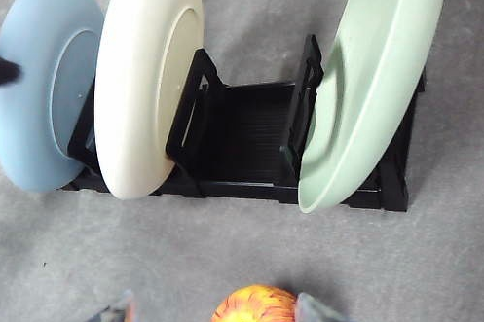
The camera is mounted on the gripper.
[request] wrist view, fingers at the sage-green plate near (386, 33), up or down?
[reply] Up
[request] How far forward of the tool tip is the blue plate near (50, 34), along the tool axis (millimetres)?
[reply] 263mm
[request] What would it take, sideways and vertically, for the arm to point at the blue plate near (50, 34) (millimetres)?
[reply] Left: 131mm, then up: 85mm
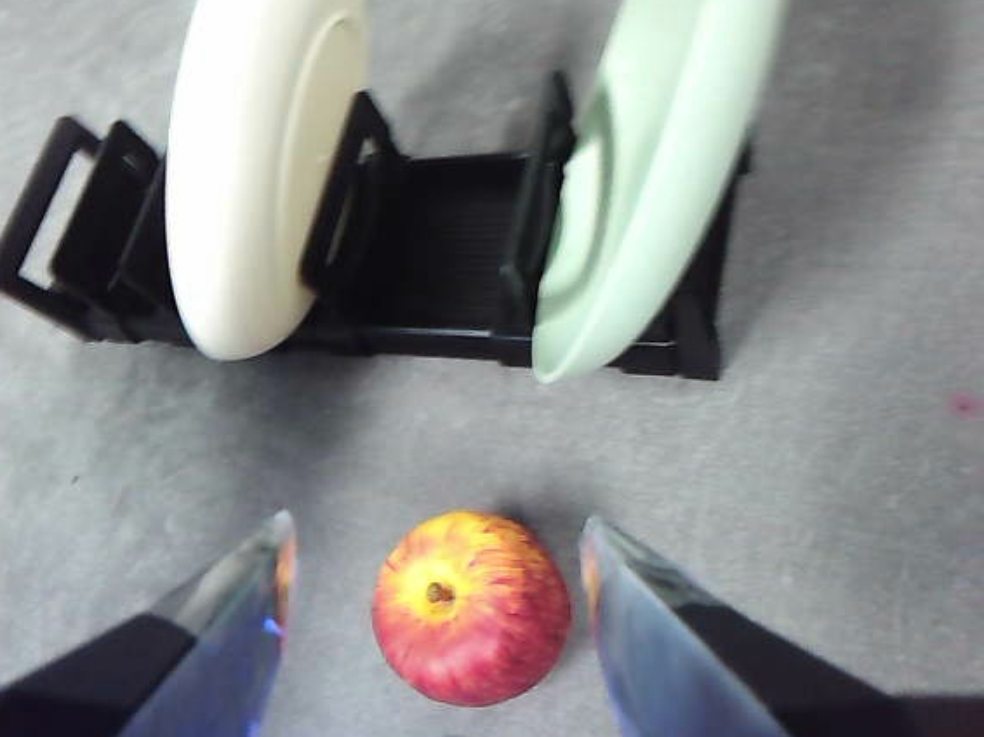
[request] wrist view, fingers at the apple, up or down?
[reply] Down
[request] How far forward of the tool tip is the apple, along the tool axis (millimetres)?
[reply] 115mm
